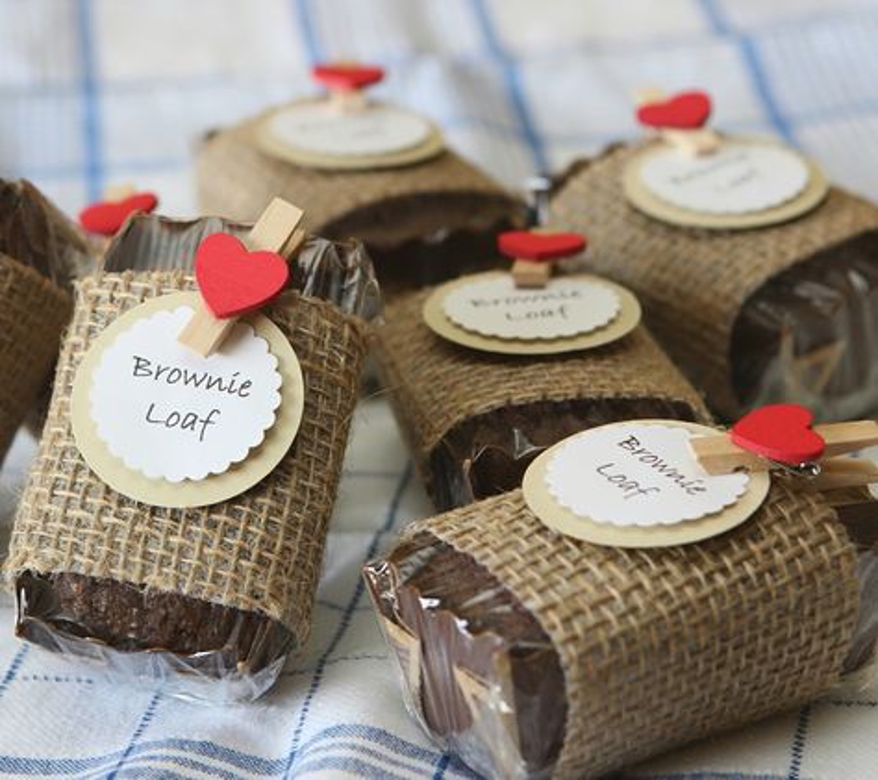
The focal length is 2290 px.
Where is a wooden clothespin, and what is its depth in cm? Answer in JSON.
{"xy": [241, 275], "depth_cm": 47.8}
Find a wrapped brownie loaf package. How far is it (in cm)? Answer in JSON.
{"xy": [193, 454], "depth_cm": 46.8}
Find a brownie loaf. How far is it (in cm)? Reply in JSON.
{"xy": [614, 629], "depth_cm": 43.0}
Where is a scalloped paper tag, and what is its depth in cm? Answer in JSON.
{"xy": [638, 486], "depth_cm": 45.6}
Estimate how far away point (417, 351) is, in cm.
54.5
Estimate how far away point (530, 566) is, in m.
0.442
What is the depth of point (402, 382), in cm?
54.2
